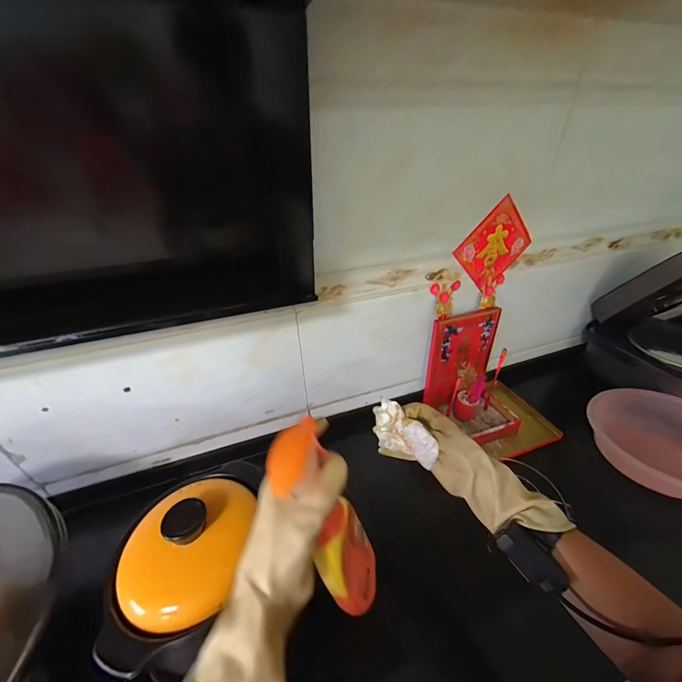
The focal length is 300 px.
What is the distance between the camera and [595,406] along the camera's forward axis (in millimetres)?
817

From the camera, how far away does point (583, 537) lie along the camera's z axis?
0.342 m

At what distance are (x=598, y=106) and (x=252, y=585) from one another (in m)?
1.518

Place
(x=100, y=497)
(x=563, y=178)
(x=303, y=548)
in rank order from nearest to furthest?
1. (x=303, y=548)
2. (x=100, y=497)
3. (x=563, y=178)

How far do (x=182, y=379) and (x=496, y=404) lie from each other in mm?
873

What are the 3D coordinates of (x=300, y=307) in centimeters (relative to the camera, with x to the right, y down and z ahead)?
(-8.7, -7.2, 64.1)

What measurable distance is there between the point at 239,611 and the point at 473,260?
75.7 centimetres

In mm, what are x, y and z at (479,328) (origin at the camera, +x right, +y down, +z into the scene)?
(379, -35, 816)

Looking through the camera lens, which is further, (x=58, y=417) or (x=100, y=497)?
(x=100, y=497)

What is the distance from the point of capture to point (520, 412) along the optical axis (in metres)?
0.925

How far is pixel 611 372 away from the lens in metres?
0.966

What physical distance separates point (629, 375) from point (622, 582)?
0.868 metres

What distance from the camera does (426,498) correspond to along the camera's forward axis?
69.0 centimetres

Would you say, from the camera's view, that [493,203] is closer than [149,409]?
No

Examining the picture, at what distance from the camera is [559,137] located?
1.146m

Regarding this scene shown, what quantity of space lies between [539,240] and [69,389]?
1939mm

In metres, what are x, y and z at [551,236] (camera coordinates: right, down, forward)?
(1.036, -0.516, 1.469)

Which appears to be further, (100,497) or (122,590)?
(100,497)

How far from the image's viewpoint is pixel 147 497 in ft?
2.421

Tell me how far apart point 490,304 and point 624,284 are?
0.565m

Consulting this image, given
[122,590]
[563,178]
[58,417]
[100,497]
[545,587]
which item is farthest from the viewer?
[563,178]

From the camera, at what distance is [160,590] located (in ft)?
1.219

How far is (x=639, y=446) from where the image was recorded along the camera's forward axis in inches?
31.51
